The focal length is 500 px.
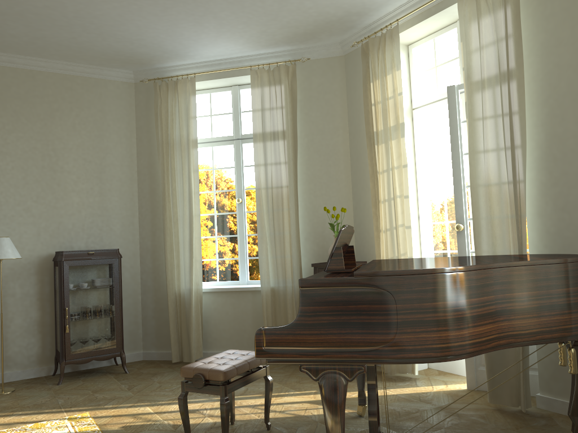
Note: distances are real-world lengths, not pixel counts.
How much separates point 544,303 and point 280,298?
333cm

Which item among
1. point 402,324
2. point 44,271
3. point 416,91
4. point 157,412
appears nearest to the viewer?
point 402,324

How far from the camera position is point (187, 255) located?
5.86m

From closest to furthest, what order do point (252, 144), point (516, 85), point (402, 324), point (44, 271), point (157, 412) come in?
point (402, 324) → point (516, 85) → point (157, 412) → point (44, 271) → point (252, 144)

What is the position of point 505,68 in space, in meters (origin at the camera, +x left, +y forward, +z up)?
(-1.67, 3.87, 1.15)

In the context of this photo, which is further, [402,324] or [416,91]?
[416,91]

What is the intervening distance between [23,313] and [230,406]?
309cm

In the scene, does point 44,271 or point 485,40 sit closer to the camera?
point 485,40

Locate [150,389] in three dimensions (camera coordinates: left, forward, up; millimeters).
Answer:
(1336, 4827, -1674)

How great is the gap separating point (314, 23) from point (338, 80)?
807 millimetres

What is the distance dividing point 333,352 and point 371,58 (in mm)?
3511

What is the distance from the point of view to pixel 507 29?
3.79 metres

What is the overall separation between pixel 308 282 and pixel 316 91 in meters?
3.78

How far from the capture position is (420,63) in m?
5.23

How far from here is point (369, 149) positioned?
516 cm

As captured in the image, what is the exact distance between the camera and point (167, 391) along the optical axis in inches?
187

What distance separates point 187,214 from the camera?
5918mm

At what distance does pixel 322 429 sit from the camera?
359 cm

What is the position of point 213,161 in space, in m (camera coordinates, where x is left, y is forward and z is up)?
(0.97, 6.43, 0.71)

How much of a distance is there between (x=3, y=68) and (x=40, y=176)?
1.26m

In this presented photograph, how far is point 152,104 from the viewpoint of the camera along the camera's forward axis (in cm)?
632

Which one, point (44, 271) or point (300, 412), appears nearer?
point (300, 412)

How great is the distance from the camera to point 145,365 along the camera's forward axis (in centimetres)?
587
